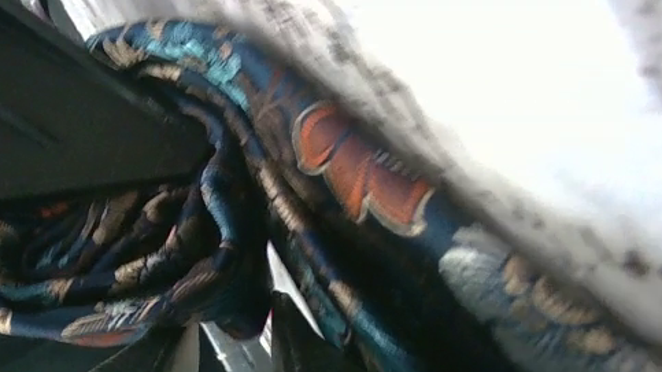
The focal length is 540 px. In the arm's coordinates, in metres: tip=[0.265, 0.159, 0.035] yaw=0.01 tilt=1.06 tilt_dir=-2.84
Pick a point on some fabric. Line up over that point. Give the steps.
Fabric: at (406, 282)
Going straight down, the gripper lands at: (295, 270)
Error right in the image ≈ 0.031 m
Error up in the image ≈ 0.068 m (measured in the arm's xy plane; from this camera angle, the point appears below the landing spot)
Image right, in the arm's axes = (cos(yaw), sin(yaw)) = (cos(0.01), sin(0.01)) = (1.000, 0.010)
Image up, in the arm's axes = (-sin(yaw), cos(yaw)) = (-0.010, 1.000)
Move = error right × image right + error up × image up = 0.031 × (1.000, 0.010) + 0.068 × (-0.010, 1.000) = (0.030, 0.068) m
New position = tip + move = (0.265, 0.159) + (0.030, 0.068) = (0.295, 0.227) m
Distance to move = √(0.030² + 0.068²) = 0.074 m
Lined up before moving (within 0.02 m)? 0.074 ≥ 0.02, so no
